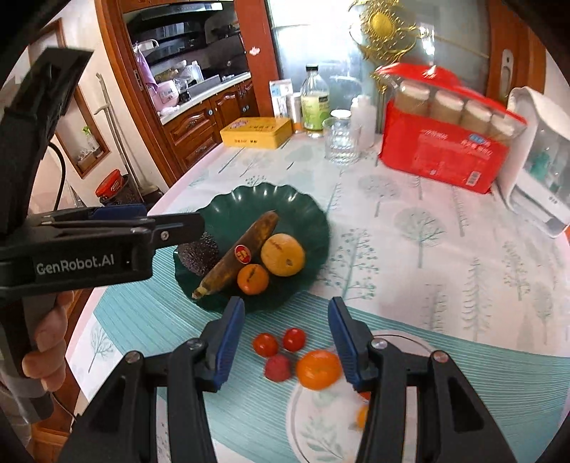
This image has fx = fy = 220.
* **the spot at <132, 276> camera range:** 2.6 inches.
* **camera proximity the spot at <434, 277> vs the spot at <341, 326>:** The spot at <341, 326>.
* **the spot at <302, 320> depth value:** 10.1 inches.
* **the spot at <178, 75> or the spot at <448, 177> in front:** The spot at <448, 177>.
